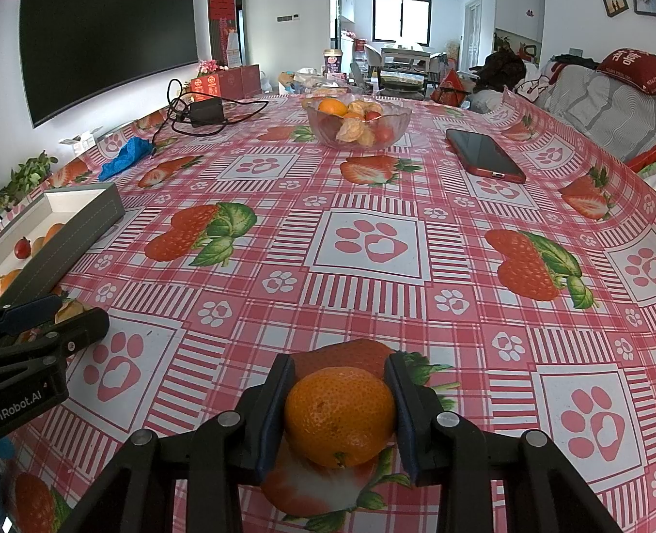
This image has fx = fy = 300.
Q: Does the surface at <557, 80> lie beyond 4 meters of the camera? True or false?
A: false
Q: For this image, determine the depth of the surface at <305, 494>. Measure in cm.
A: about 8.4 centimeters
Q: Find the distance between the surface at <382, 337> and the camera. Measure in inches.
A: about 5.4 inches
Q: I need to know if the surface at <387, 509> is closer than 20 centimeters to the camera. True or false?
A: true
